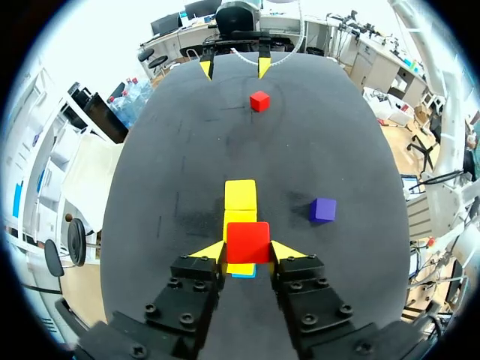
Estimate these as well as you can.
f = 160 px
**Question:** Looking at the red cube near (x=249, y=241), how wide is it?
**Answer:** The breadth of the red cube near (x=249, y=241) is about 0.031 metres.

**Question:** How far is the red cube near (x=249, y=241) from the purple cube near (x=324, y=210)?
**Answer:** distance from the red cube near (x=249, y=241) to the purple cube near (x=324, y=210) is roughly 0.140 metres

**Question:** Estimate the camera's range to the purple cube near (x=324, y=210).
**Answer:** The purple cube near (x=324, y=210) lies at roughly 0.197 metres from the camera.

